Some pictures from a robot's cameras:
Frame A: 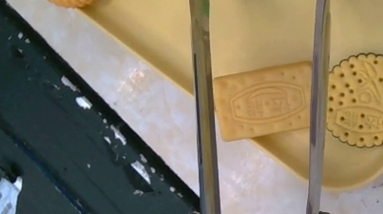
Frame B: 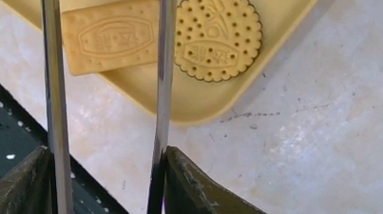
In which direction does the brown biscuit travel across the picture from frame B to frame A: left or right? right
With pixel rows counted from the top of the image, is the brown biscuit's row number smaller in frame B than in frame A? yes
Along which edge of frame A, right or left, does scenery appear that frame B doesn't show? left
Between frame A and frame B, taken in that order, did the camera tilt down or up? down
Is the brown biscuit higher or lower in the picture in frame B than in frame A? higher
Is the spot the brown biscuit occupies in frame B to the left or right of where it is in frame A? left
